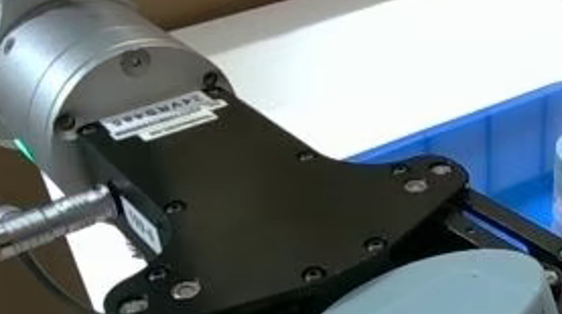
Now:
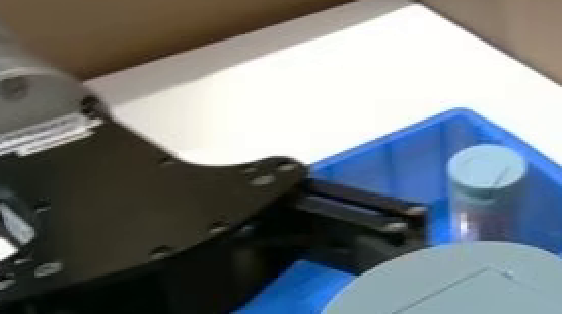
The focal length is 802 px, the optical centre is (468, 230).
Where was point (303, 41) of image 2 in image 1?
[392, 0]
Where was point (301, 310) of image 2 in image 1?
hidden
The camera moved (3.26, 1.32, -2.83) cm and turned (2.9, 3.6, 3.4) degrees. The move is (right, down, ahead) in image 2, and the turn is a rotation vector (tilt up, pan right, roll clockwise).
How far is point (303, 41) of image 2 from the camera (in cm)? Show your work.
Same point in image 1: (392, 0)
Lens distortion: small
Corrected for the turn = (392, 0) rotated by (-2.9, -3.6, -3.4) degrees = (330, 48)
Parallax in x = 330 - 303 = 27 px
Pixels from centre = 330 - 468 = -138 px
Depth = (focal length * move right - pixels from centre * move ahead) / parallax = (802 * 3.26 - (-138) * (-2.83)) / 27 = (2614.52 - 390.54) / 27 = 2223.98 / 27 = 82.4 cm
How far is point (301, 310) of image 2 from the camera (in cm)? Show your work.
Same point in image 1: hidden, so can't triangulate
Depth ~ 52.2 cm
